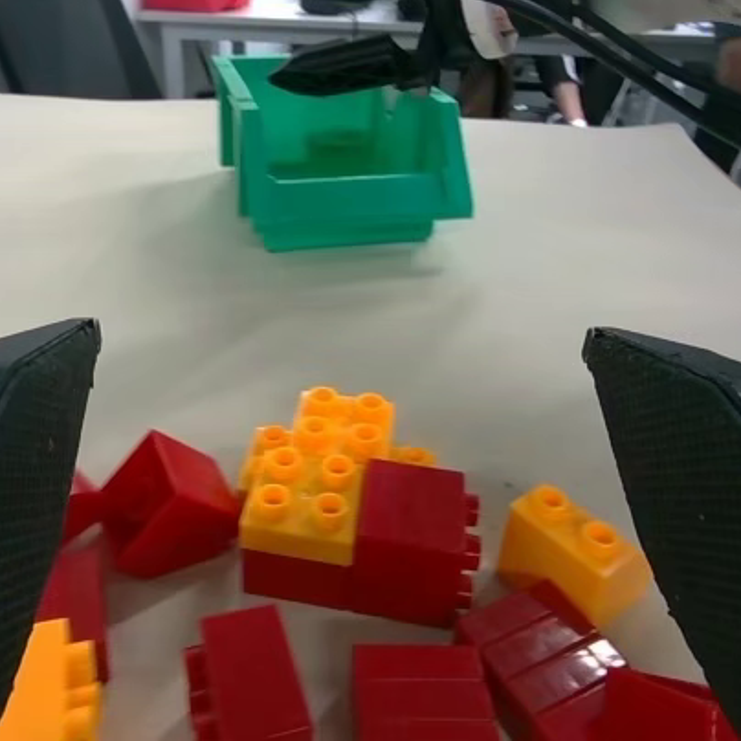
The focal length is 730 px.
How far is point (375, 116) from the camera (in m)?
0.50
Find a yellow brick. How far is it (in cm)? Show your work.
Location: (303, 497)
Opposite edges: (248, 495), (357, 511)
Size in the image = √((357 − 248)² + (511 − 495)²) = 110 px
Actual size ≈ 3.1 cm
Depth = focal length × actual size / size in the image = 730 × 3.1 / 110 = 20.6 cm
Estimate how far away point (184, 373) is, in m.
0.30
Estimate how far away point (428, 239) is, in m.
0.43
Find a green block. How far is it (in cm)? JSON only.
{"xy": [393, 182], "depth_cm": 39.2}
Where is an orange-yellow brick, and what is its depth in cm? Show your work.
Location: (560, 543)
Opposite edges: (506, 523), (644, 592)
Size in the image = √((644 − 506)² + (592 − 523)²) = 154 px
Actual size ≈ 4.3 cm
Depth = focal length × actual size / size in the image = 730 × 4.3 / 154 = 20.4 cm
